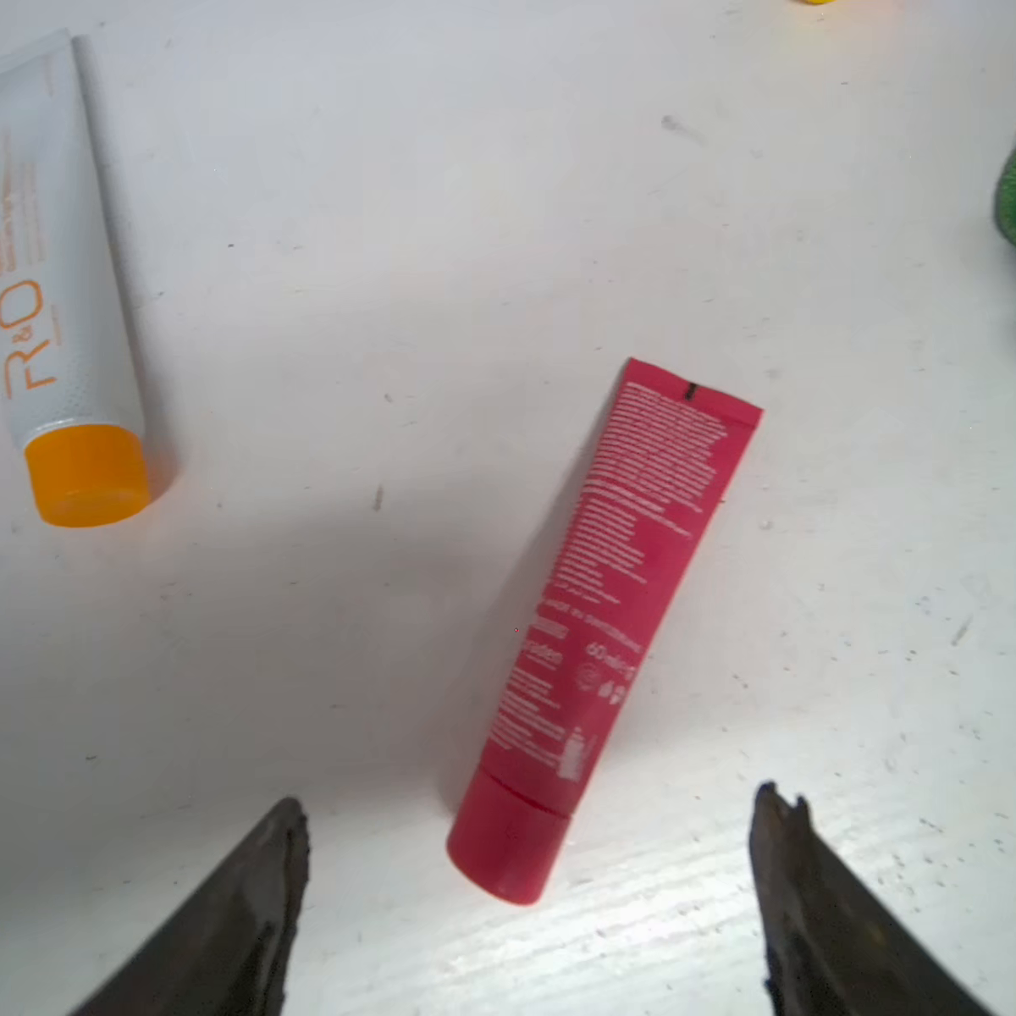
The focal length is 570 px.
Tell me the coordinates of the red toothpaste tube in the camera's frame of reference, where the axes are x right, y down, z forward, in inches.
(1.9, -0.7, 7.0)
